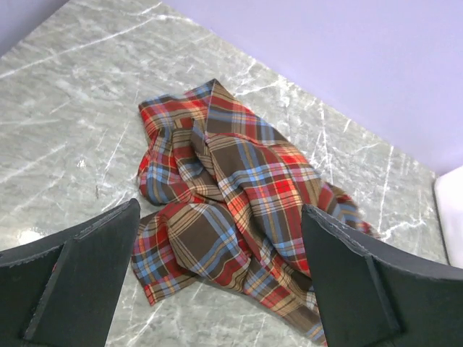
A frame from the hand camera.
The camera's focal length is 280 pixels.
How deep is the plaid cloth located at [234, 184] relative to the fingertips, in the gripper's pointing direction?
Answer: ~16 cm.
